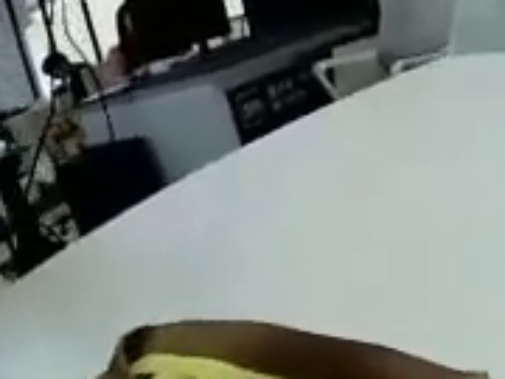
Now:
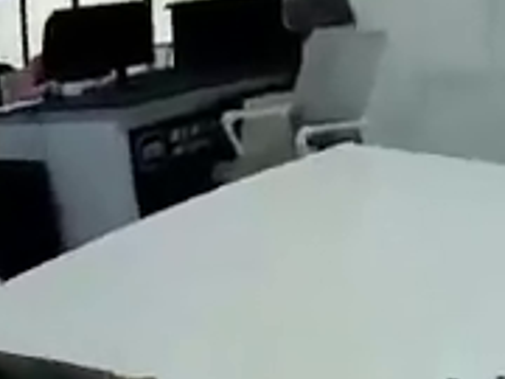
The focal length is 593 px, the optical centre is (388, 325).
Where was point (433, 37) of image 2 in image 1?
out of view
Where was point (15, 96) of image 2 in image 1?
[100, 86]
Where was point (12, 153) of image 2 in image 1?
[109, 135]
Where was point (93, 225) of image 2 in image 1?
hidden
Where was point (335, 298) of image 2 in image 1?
[480, 144]
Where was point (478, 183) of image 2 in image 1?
out of view
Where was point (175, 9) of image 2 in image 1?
out of view
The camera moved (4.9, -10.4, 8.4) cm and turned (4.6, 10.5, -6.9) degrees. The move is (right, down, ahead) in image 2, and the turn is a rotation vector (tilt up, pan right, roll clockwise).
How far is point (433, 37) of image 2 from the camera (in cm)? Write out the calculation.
Match in image 1: out of view, so can't triangulate
Depth by eye ≈ 225.2 cm
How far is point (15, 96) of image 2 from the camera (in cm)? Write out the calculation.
Match in image 1: (100, 86)
Lens distortion: too large to triangulate
Depth by eye ≈ 260.4 cm
